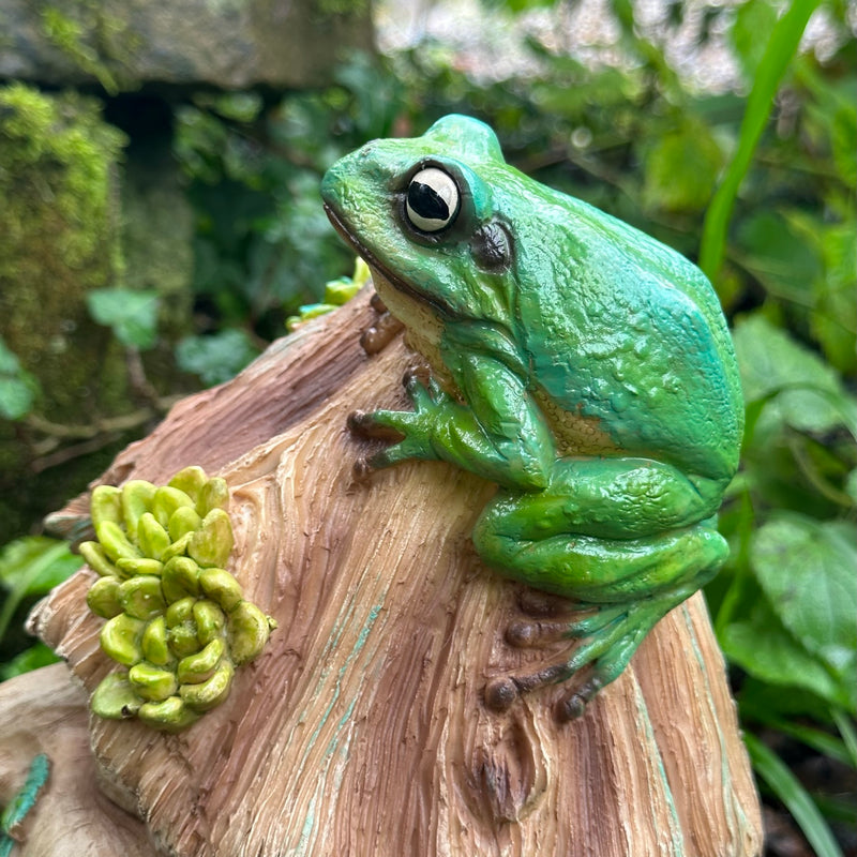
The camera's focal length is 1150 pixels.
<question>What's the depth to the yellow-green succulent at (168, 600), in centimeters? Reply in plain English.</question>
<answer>Measured from the camera, the yellow-green succulent at (168, 600) is 24.0 cm away.</answer>
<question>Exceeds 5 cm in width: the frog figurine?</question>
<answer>yep</answer>
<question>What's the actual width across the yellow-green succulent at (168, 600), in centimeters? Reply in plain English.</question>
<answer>Measured across, the yellow-green succulent at (168, 600) comes to 3.7 cm.</answer>
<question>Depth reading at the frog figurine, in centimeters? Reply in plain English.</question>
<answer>From the viewpoint of this photo, the frog figurine is 24.3 cm away.</answer>
